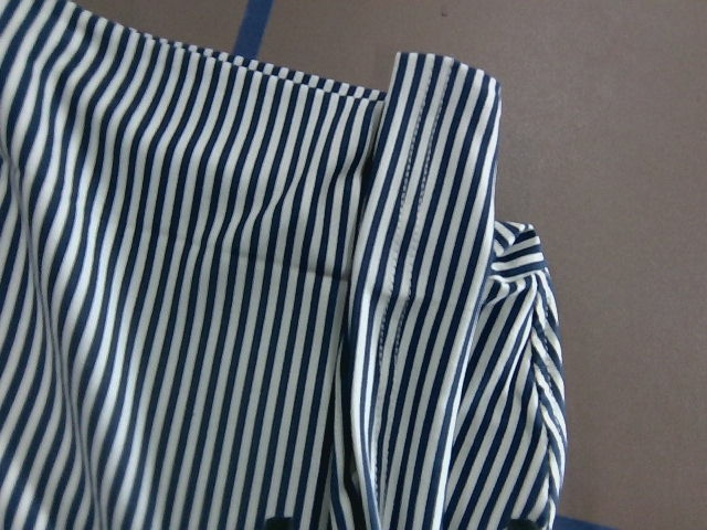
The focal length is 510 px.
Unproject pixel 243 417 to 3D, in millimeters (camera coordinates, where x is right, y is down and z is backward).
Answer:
(-38, 53, -176)

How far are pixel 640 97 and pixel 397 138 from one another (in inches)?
4.29

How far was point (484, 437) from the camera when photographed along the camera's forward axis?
180 mm

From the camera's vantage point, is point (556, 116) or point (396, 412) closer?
point (396, 412)

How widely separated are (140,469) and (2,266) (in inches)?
3.36

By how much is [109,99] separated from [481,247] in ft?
0.47

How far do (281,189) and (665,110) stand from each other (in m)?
0.16

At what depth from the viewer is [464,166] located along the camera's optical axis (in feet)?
0.59

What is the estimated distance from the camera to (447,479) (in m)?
0.18

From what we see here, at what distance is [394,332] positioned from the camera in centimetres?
18.0

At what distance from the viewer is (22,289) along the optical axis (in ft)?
0.58

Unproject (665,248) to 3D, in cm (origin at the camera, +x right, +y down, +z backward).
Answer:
(12.2, -0.6, -20.0)

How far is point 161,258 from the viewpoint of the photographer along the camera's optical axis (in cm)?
18.2

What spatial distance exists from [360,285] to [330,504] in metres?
0.07

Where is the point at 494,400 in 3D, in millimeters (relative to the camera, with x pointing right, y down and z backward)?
(49, 48, -181)

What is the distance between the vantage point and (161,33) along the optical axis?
203 mm

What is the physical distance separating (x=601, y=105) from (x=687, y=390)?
117 millimetres

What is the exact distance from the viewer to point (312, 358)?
0.18 m

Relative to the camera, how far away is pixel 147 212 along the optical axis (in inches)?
7.18

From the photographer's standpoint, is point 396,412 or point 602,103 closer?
point 396,412

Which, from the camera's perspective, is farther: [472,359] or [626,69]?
[626,69]
